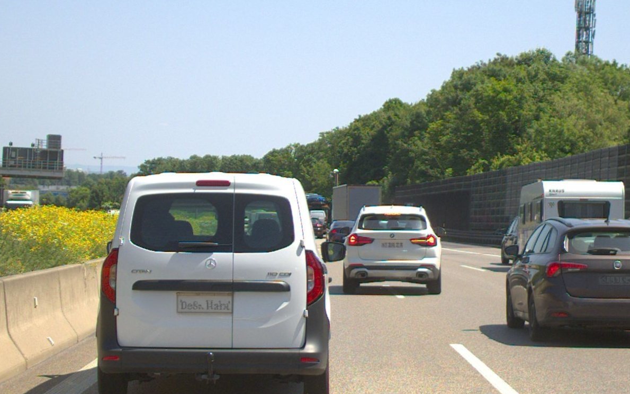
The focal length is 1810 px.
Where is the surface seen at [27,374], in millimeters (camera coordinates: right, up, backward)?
(-2520, -1551, -15909)

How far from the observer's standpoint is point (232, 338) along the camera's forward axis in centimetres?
1279

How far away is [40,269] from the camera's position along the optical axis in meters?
20.6

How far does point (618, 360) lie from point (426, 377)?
3076 mm

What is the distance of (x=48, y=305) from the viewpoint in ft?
59.9

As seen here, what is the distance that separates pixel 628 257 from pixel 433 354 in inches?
101

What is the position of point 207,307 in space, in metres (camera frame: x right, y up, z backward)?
(-0.76, -0.77, -12.77)

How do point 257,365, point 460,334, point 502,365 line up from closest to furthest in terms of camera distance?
1. point 257,365
2. point 502,365
3. point 460,334

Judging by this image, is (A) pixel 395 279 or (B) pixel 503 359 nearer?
(B) pixel 503 359

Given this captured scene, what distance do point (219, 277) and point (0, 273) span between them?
414cm

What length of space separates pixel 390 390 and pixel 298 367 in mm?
2692

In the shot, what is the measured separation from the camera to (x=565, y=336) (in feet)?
68.0

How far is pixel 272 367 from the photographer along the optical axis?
1268 cm

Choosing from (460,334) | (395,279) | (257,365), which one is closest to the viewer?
(257,365)

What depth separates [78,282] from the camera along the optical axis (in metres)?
20.4

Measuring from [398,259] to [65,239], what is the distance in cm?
1204

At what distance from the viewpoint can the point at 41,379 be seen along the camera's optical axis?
1567cm

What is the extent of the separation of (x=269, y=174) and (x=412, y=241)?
66.4ft

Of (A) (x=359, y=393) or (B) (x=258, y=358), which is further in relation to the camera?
(A) (x=359, y=393)

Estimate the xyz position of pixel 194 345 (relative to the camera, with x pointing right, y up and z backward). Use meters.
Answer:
(-0.85, -1.04, -12.78)

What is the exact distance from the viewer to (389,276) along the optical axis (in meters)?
33.4

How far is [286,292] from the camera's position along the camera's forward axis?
42.3 feet

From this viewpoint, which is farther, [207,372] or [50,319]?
[50,319]
